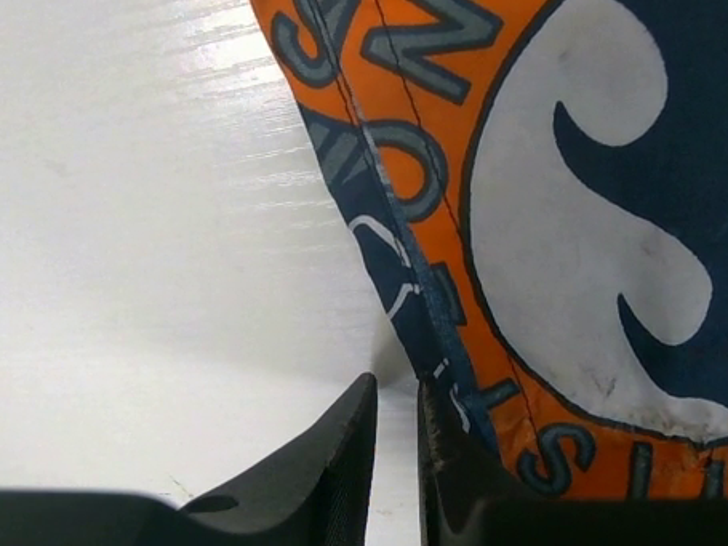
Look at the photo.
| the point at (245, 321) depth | 6.0 inches |
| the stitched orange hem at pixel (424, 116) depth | 4.6 inches |
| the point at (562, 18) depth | 4.1 inches |
